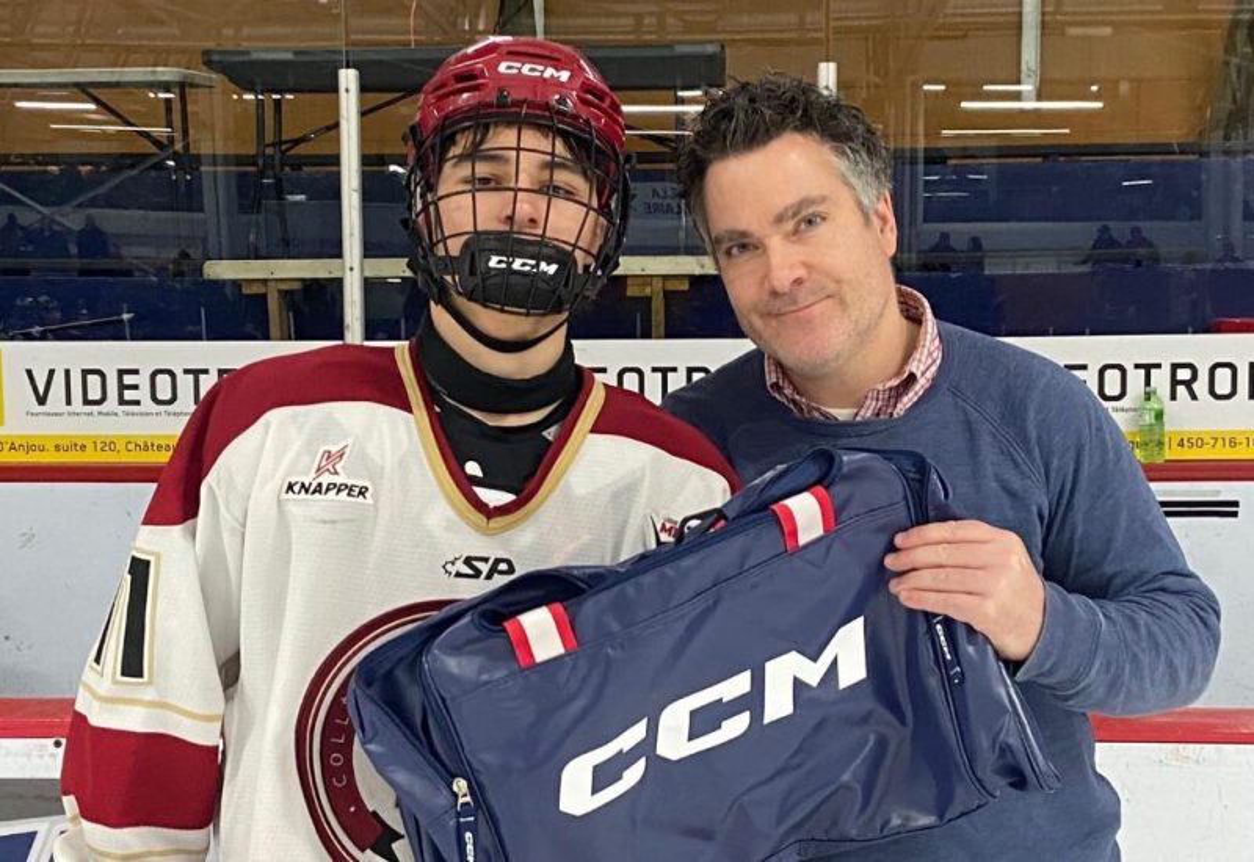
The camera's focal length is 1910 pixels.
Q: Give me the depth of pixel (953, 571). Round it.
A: 163cm.
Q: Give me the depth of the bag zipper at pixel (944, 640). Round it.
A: 165cm.
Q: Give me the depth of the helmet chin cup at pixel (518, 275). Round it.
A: 166cm.
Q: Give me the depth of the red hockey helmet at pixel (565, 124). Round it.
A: 171cm.
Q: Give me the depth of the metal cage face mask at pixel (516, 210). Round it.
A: 170cm.
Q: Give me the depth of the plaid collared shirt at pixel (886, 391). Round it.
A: 192cm.
